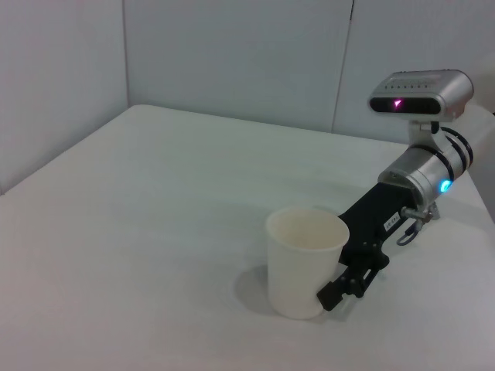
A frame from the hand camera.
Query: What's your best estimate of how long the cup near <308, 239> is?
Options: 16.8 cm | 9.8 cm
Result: 9.8 cm
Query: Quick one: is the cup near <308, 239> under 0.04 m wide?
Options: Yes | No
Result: No
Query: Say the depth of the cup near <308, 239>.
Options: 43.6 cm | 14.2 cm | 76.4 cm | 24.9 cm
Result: 43.6 cm
